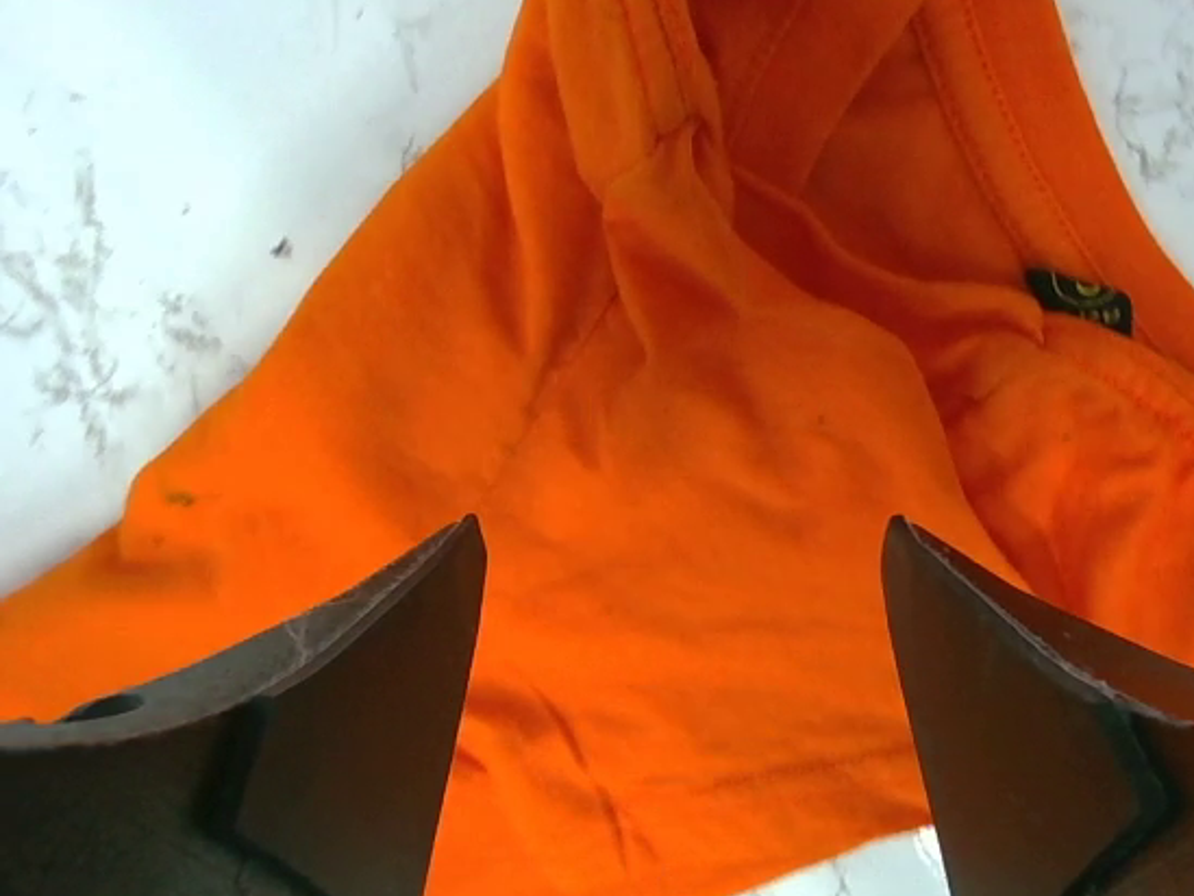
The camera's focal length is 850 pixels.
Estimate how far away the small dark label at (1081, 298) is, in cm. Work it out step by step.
True size ~ 2.1 cm
Edge pixels: (1025, 280), (1134, 316)
Apparent size = sqrt((1134 - 1025)**2 + (316 - 280)**2) = 115 px
Distance = focal length * true size / apparent size = 850 * 2.1 / 115 = 15.5 cm
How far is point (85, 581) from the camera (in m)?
0.232
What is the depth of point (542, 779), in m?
0.225
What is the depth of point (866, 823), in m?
0.213
